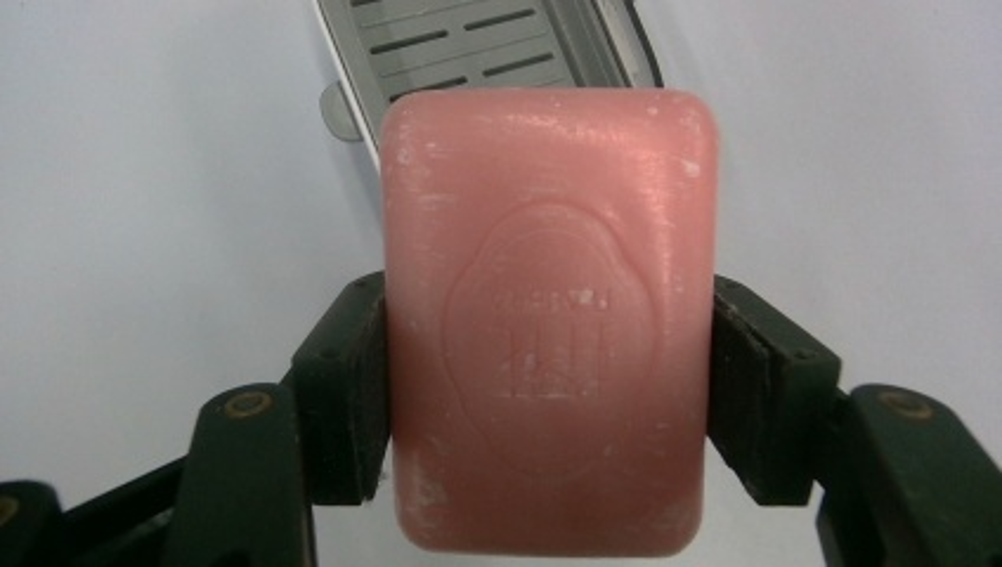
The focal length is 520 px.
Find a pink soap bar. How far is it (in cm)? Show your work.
Pixel: (551, 183)
Opposite edges: (388, 322), (710, 322)
Size in pixels = 710 - 388 = 322 px
True size: about 5.1 cm
Depth = focal length * true size / size in pixels = 520 * 5.1 / 322 = 8.2 cm
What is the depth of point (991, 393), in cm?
19.2
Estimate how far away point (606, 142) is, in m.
0.08
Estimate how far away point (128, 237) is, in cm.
20.1
